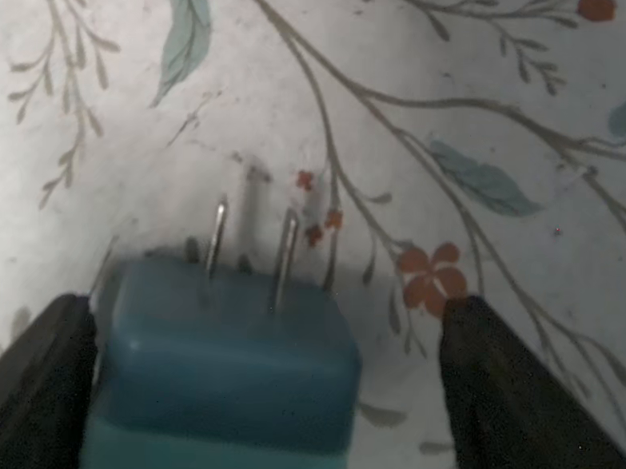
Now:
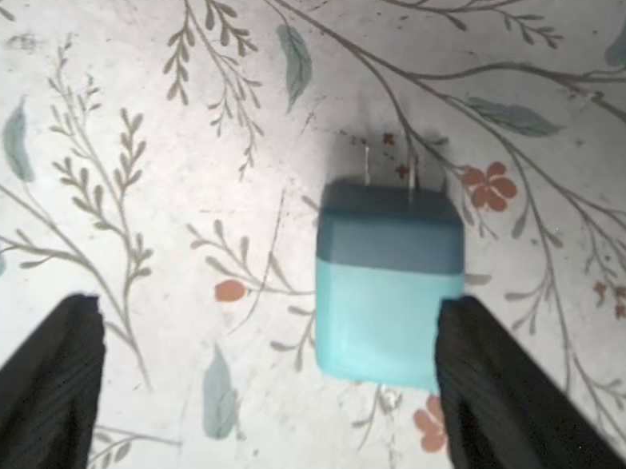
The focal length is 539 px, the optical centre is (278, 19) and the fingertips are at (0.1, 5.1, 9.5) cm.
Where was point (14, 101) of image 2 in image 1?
out of view
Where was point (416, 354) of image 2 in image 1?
out of view
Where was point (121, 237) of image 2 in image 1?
out of view
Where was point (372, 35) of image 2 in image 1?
[316, 14]
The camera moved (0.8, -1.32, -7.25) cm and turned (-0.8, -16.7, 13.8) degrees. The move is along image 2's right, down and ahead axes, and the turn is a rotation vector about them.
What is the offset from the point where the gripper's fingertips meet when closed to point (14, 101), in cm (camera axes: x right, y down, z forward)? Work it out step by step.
In image 1: out of view, so can't triangulate
Depth by eye ≈ 19.6 cm
Right of the camera ≈ -9.6 cm
Down from the camera ≈ 2.8 cm
From the fingertips = (right, down, depth) - fingertips = (-9.6, 2.8, 19.6) - (0.1, 5.1, 9.5) = (-9.7, -2.3, 10.1) cm
Would closing now pinch that exact spot? no
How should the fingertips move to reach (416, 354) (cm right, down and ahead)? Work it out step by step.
In image 1: out of view, so can't triangulate
Depth by eye ≈ 14.8 cm
Right of the camera ≈ 3.8 cm
Down from the camera ≈ 8.6 cm
From the fingertips = (right, down, depth) - fingertips = (3.8, 8.6, 14.8) - (0.1, 5.1, 9.5) = (3.7, 3.5, 5.3) cm
Would closing now pinch that exact spot? no
